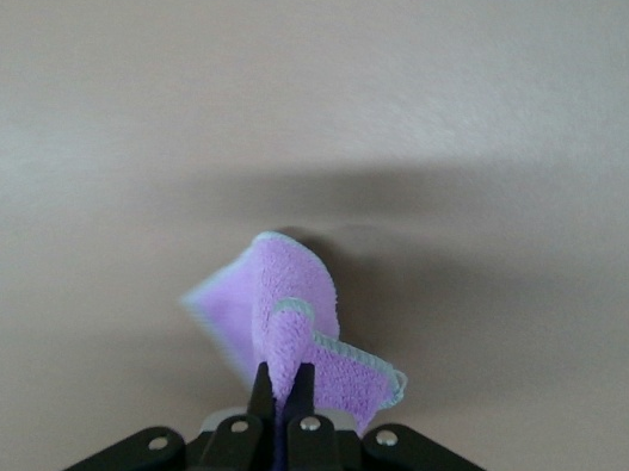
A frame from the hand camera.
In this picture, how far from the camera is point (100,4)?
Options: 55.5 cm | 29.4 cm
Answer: 29.4 cm
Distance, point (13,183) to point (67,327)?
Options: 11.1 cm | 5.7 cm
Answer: 11.1 cm
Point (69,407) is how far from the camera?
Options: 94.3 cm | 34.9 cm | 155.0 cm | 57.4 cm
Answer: 34.9 cm
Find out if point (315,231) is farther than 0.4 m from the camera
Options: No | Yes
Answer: No
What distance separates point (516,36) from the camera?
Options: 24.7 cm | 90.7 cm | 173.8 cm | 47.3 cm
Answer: 24.7 cm
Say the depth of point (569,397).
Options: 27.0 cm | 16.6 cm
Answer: 27.0 cm
